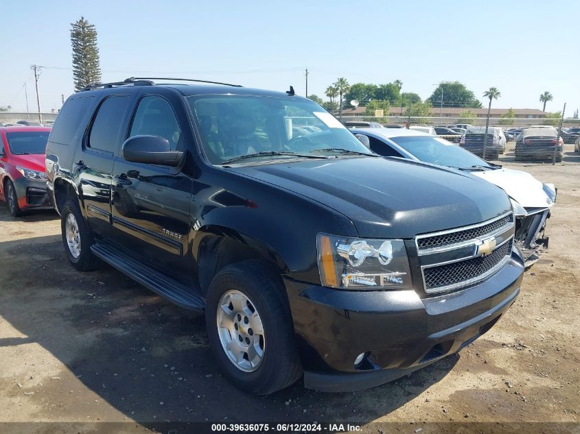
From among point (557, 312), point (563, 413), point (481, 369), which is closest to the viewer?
point (563, 413)

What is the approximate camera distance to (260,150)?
3578 mm

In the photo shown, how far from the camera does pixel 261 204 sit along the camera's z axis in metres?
2.76

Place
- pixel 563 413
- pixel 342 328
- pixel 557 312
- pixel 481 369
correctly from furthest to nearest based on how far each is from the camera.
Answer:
pixel 557 312 → pixel 481 369 → pixel 563 413 → pixel 342 328

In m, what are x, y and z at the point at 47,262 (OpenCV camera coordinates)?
(-3.07, 0.58, 5.89)

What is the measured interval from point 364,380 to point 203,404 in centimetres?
109

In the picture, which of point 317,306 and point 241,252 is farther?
point 241,252

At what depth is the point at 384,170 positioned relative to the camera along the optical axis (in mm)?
3385

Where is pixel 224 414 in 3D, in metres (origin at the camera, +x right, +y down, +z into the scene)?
(-0.40, 1.21, 2.85)

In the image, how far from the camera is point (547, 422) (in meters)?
2.82

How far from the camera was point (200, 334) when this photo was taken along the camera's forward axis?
3928 mm

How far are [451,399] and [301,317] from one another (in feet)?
4.29

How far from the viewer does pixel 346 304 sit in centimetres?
235

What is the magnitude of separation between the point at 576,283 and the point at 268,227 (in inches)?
167

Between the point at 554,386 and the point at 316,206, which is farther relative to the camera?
the point at 554,386

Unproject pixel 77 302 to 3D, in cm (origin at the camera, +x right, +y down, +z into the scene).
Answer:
(-210, 85, 461)

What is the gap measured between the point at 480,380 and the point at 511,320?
125 cm

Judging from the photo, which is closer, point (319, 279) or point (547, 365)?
point (319, 279)

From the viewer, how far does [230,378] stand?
3.09 metres

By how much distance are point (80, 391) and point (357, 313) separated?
1996mm

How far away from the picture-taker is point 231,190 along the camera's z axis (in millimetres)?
2992

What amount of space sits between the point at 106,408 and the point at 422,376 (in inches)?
83.8

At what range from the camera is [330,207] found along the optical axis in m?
2.54
